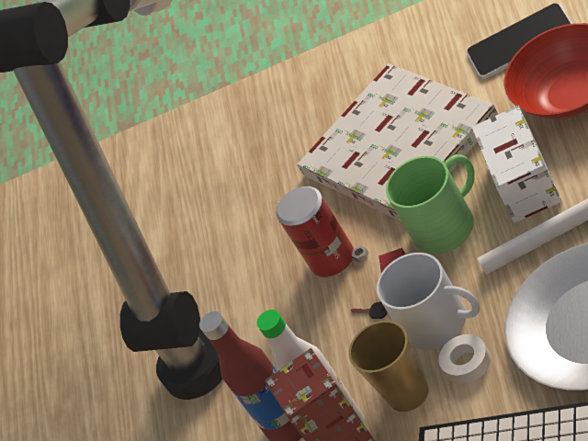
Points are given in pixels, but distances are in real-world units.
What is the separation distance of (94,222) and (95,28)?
97.34 inches

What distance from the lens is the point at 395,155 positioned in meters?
2.594

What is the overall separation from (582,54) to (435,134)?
9.04 inches

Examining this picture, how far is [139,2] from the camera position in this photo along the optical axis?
248.4 centimetres

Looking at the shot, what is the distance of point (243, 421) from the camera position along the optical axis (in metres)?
2.435

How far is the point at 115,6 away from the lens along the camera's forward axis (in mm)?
2409

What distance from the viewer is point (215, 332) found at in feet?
7.330

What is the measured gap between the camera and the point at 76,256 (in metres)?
2.773

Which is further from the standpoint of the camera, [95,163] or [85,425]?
[85,425]

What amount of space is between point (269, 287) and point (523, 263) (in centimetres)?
36.6

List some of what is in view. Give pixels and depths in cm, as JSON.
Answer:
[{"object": "mug", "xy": [432, 202], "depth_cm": 241.1}]

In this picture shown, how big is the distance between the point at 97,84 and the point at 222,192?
192.6 centimetres

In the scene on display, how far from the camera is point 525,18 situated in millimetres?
2691

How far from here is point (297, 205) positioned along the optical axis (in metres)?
2.470

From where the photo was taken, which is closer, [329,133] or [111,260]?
[111,260]

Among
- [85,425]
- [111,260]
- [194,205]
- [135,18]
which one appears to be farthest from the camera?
[135,18]

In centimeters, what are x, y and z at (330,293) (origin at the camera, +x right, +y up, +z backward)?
(4.9, -9.8, -251.6)

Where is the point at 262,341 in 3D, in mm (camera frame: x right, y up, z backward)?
(-42, -162, -2512)
